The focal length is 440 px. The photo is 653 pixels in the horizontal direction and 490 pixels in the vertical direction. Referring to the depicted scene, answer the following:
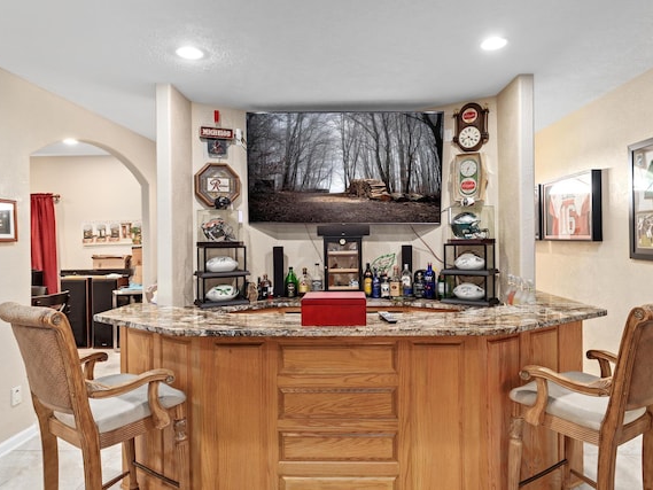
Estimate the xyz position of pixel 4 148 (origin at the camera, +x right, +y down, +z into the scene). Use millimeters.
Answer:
(-2284, -684, 3214)

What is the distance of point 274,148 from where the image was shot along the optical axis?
3961 millimetres

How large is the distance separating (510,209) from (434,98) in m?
1.13

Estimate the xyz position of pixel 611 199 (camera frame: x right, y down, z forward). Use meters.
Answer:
(2.43, -0.39, 3.69)

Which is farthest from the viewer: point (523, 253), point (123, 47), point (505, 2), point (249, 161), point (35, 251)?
point (35, 251)

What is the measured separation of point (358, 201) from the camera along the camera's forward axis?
13.1ft

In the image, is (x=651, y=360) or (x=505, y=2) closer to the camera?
(x=651, y=360)

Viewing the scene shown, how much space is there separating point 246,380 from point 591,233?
130 inches

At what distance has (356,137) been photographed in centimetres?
390

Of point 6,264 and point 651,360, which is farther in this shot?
point 6,264

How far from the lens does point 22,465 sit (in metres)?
2.99

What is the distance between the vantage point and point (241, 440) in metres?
2.20

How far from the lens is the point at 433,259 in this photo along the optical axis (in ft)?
13.6

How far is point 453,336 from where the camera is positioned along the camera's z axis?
209 centimetres

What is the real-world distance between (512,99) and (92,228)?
608cm

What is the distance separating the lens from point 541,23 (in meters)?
2.43

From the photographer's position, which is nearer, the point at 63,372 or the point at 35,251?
the point at 63,372

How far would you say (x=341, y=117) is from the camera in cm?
387

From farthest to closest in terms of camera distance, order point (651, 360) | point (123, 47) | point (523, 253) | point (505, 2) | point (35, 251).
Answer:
point (35, 251) → point (523, 253) → point (123, 47) → point (505, 2) → point (651, 360)

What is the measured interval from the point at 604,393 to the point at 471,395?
0.57 metres

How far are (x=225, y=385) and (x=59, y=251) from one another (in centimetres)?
578

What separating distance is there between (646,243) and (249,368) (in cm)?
301

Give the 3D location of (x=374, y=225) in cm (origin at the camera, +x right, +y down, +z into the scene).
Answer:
(46, -18, 417)
